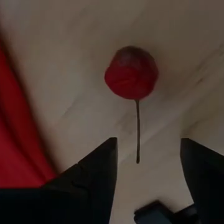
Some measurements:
Quick one: lateral offset from the jaws to the small red cherry near (131, 73)? Use mm. -> left by 10
Which way, up or down in the wrist camera picture, should the jaws move so they point straight at the small red cherry near (131, 73)? -> up
